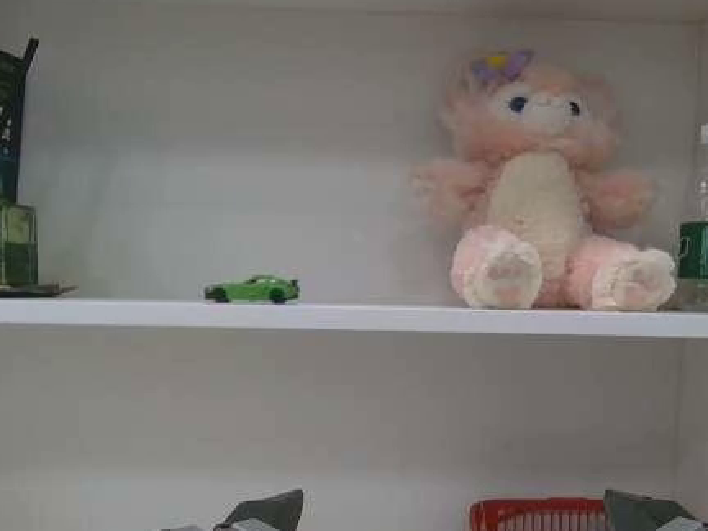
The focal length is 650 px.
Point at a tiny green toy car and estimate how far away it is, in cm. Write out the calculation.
Location: (251, 289)
Edges: (204, 290), (299, 290)
Size in the image = 299 − 204 = 95 px
Real size ≈ 8.2 cm
Depth = focal length × real size ÷ size in the image = 650 × 8.2 ÷ 95 = 56.1 cm
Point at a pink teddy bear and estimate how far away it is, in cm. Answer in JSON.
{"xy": [538, 182], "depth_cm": 62.2}
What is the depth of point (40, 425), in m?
0.751
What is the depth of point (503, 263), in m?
0.530
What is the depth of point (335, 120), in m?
0.725
